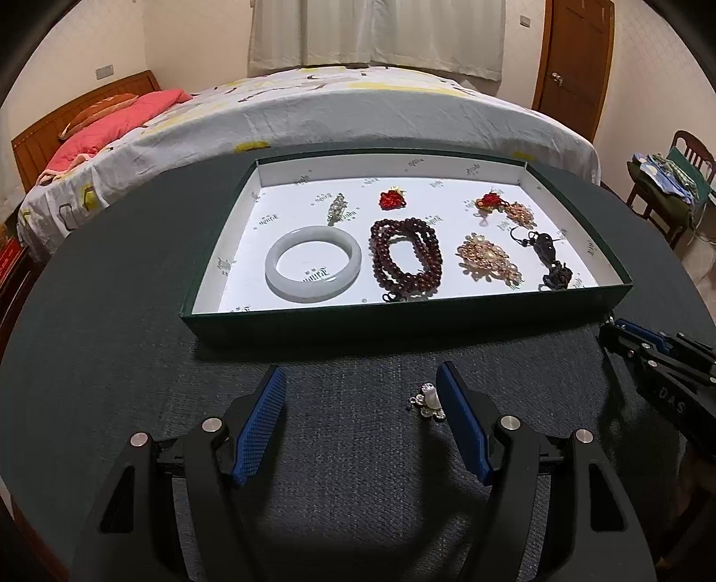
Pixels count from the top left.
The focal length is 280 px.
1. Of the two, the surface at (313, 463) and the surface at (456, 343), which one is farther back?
The surface at (456, 343).
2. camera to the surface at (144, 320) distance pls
167 millimeters.
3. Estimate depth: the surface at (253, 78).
1271 millimeters.
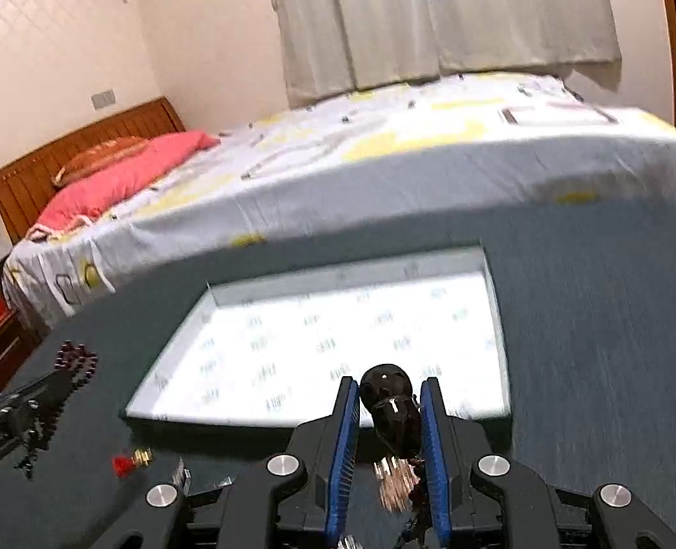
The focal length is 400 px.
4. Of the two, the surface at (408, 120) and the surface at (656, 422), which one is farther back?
The surface at (408, 120).
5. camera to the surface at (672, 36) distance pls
1191 millimeters.
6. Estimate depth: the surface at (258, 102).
2088 millimeters.
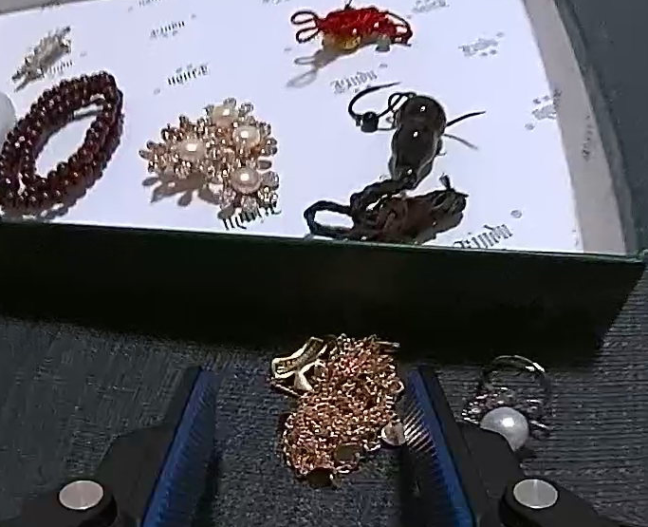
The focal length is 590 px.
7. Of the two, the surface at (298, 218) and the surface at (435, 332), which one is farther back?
The surface at (298, 218).
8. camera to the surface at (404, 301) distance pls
141 millimeters.
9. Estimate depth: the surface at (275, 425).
141 millimeters.
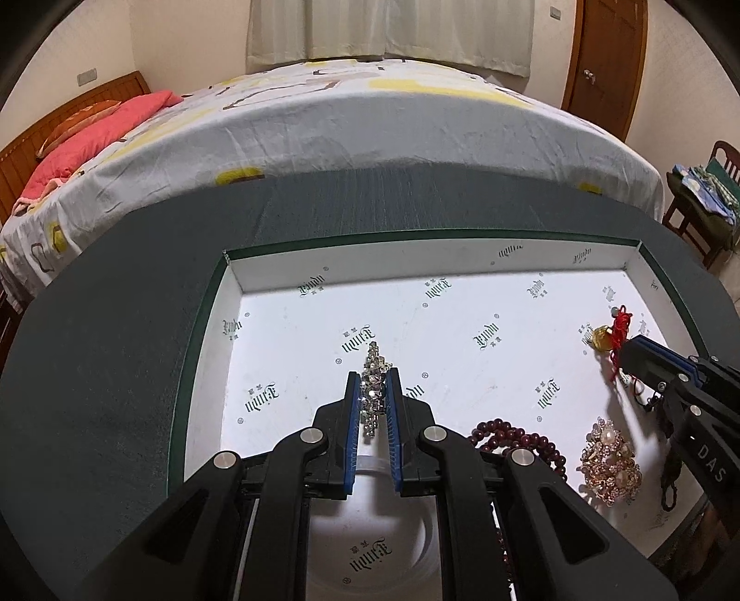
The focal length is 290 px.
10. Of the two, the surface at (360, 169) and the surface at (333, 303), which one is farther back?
The surface at (360, 169).
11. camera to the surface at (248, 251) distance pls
150 millimeters.
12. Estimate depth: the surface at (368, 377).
133 millimeters.
